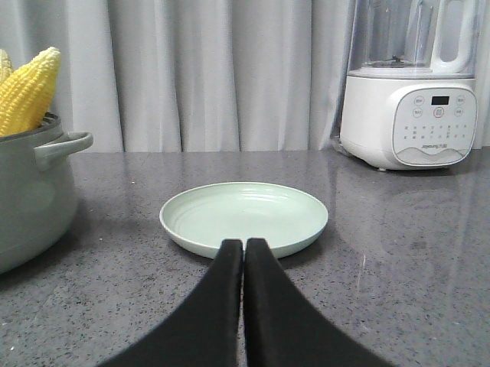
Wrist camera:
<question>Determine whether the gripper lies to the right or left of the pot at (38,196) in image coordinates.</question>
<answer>right</answer>
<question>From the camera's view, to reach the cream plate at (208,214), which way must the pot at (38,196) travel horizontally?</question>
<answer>right</answer>
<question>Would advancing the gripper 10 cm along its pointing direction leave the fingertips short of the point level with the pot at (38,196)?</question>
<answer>yes</answer>
